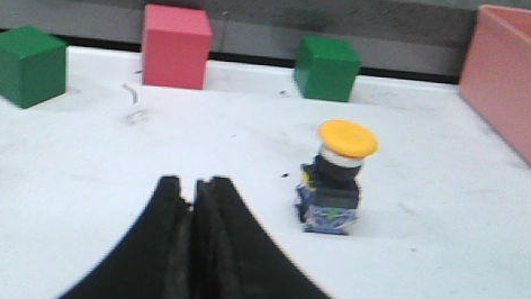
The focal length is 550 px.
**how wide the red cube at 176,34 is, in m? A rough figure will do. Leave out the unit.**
0.06

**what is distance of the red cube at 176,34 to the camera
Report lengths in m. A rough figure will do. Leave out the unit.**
0.49

